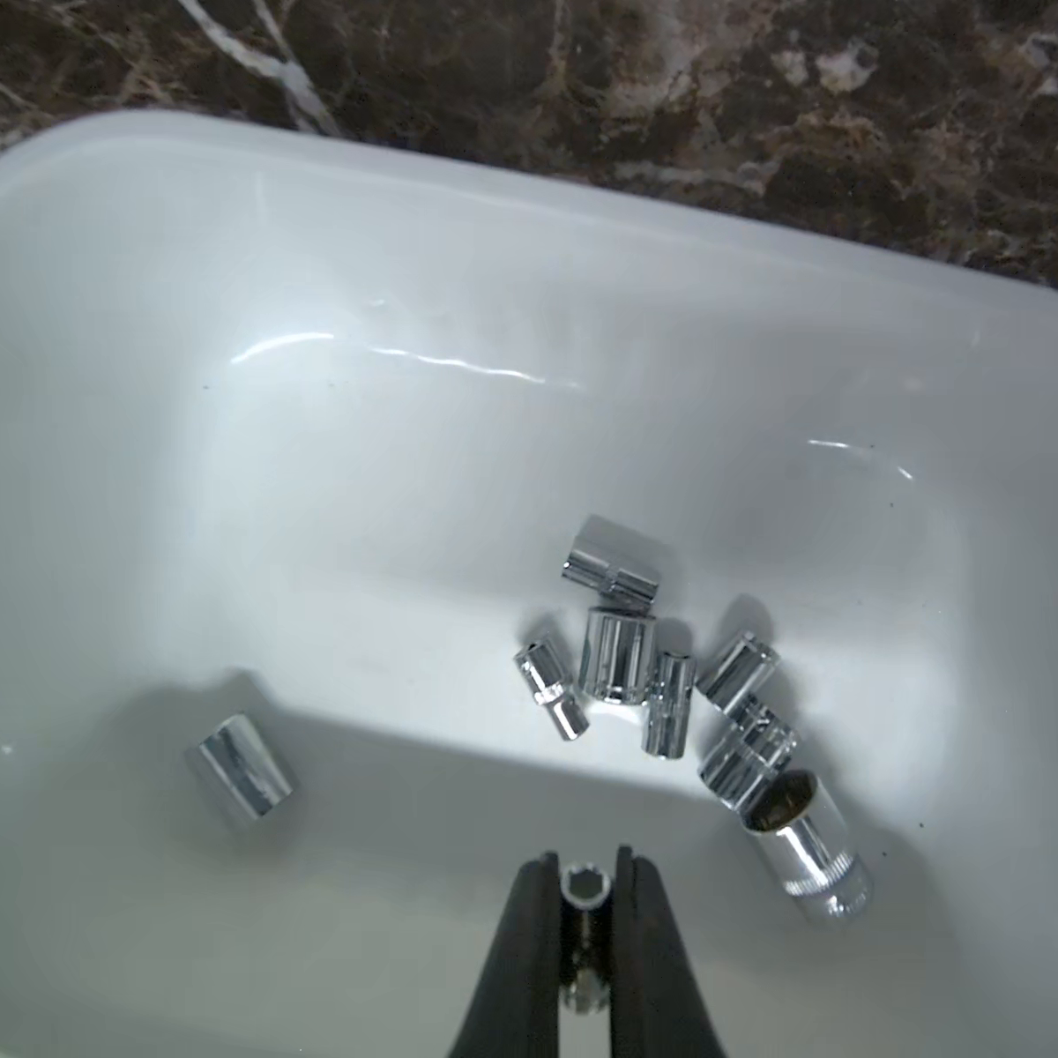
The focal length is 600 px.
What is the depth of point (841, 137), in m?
0.167
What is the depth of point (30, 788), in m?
0.136
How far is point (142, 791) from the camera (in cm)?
16.6
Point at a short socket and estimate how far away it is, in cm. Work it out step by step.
Pixel: (795, 824)
Edges: (772, 874), (846, 828)
Size in the image = √((846 - 772)² + (874 - 828)²) = 87 px
Actual size ≈ 2.2 cm
Distance = focal length · actual size / size in the image = 600 · 2.2 / 87 = 15.2 cm
